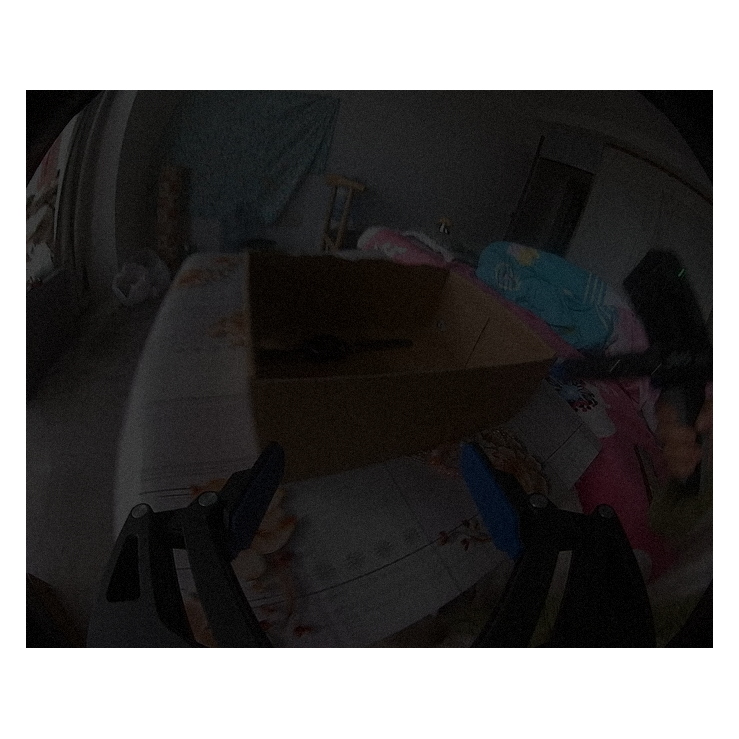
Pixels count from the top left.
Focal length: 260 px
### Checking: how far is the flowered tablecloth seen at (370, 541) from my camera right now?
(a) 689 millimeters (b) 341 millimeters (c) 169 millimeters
c

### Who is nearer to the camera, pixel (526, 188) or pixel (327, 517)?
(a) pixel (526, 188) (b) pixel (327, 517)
b

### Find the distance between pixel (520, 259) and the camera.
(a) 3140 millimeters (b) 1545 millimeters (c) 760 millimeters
c

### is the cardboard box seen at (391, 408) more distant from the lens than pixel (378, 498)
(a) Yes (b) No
b

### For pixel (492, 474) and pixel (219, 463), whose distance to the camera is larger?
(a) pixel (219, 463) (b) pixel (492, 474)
a

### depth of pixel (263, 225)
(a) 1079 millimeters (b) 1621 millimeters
b

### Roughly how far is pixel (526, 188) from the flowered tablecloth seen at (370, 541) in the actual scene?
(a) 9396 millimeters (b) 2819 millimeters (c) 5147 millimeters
b

